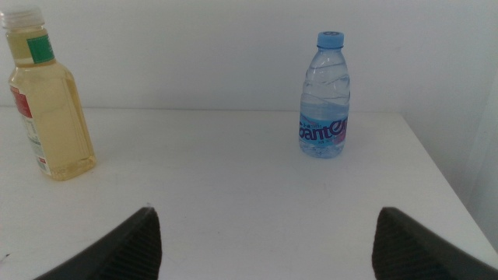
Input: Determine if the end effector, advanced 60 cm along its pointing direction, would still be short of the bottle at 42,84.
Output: No.
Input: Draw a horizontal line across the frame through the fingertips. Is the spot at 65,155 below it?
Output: No.
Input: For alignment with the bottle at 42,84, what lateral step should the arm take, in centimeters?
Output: Left 23.6 cm.
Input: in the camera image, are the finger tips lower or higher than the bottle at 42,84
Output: Lower.
